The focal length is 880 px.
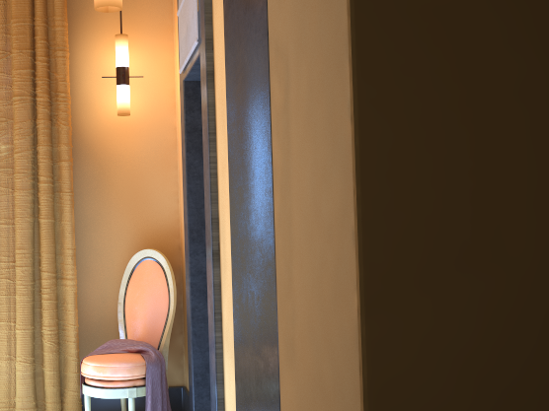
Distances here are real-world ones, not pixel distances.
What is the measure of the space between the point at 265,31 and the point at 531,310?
0.82 meters

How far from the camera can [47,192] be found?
558 cm

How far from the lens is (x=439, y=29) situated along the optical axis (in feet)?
4.11

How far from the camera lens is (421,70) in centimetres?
125

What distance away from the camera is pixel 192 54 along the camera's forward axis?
185 inches

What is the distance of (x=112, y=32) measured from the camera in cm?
591

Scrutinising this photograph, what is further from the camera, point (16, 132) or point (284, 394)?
point (16, 132)

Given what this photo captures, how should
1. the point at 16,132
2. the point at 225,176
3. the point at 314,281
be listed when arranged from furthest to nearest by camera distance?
the point at 16,132 > the point at 225,176 > the point at 314,281

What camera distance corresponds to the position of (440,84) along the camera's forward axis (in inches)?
49.3

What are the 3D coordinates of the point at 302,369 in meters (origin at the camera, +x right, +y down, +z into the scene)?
(0.05, 0.29, 1.56)

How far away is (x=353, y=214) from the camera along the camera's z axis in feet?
4.04

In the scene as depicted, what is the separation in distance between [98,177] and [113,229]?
1.19 ft

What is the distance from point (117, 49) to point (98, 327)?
73.4 inches

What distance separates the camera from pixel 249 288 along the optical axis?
2066mm

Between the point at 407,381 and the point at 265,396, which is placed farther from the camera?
the point at 265,396

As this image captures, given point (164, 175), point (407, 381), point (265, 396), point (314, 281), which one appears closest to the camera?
point (407, 381)

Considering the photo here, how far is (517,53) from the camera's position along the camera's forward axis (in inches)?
50.2

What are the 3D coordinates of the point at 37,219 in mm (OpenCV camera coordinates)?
(-1557, 91, 5640)

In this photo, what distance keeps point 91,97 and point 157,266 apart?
49.0 inches

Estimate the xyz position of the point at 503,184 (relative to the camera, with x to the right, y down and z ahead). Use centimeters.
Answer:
(32, -3, 127)

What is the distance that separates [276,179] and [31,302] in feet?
13.7

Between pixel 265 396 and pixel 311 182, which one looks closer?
pixel 311 182

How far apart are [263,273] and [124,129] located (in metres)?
4.19
